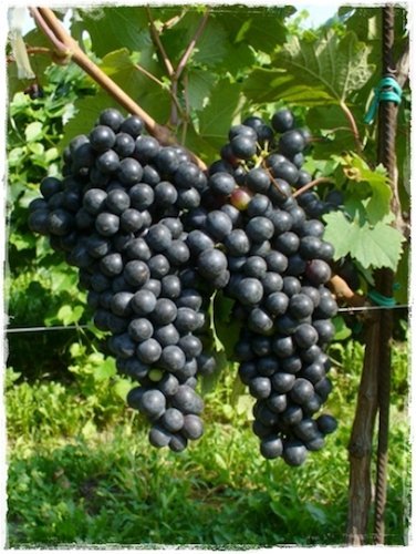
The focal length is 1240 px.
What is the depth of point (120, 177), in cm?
87.8
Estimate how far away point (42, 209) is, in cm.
92.8
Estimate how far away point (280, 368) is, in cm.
91.7
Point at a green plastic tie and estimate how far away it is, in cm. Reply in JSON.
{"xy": [383, 95], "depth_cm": 95.6}
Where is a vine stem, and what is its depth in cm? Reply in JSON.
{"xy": [99, 74], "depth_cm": 93.5}
